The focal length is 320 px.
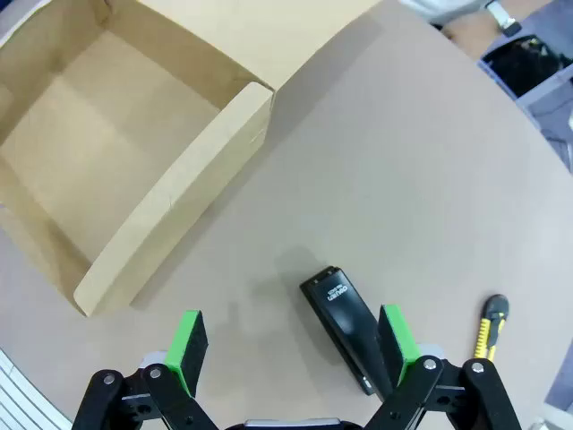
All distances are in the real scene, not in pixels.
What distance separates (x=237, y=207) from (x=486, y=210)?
0.257 metres

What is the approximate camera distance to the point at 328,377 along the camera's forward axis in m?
0.255

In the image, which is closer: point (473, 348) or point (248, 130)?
point (248, 130)

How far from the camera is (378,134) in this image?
29.4 centimetres

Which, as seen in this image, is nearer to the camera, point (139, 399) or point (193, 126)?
point (139, 399)

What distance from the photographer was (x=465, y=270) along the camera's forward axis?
28.9 centimetres

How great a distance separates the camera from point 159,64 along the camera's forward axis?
270 mm

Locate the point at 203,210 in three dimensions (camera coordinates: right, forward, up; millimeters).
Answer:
(-66, 253, 10)

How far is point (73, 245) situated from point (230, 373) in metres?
0.171

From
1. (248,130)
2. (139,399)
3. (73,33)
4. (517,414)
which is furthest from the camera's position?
(517,414)

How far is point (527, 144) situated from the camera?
1.084ft

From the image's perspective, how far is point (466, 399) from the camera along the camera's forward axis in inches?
3.27

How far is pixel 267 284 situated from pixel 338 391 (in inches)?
4.51

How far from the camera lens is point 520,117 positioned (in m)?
0.336

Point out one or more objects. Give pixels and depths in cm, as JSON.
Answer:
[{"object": "stapler", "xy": [345, 323], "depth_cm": 22.6}, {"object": "knife", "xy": [490, 325], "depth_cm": 27.3}]

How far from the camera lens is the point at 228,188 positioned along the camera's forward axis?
0.266m

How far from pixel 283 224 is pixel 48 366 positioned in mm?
256

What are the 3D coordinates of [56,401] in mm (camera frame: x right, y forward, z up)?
(-213, 212, -166)
